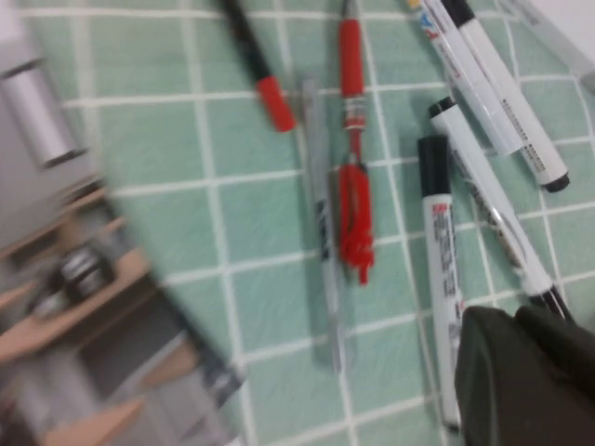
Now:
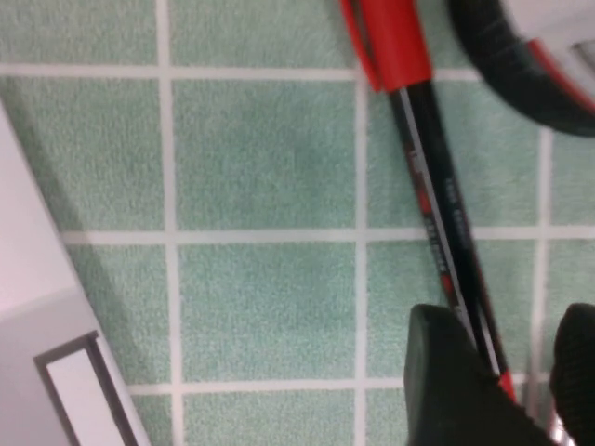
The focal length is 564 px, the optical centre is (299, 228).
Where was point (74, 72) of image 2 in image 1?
out of view
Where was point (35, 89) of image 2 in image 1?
out of view
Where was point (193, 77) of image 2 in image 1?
out of view
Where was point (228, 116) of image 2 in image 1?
out of view
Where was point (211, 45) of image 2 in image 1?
out of view
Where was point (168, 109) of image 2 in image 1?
out of view
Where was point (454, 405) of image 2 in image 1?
on the gripper
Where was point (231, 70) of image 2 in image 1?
out of view
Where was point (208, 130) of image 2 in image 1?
out of view
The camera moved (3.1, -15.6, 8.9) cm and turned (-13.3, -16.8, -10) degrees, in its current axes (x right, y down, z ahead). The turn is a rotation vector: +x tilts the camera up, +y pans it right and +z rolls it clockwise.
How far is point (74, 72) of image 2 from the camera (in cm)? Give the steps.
In image 1: out of view, so can't triangulate
Depth: about 15.7 cm
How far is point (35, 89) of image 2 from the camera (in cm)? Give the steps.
In image 1: out of view, so can't triangulate
Depth: about 15.8 cm
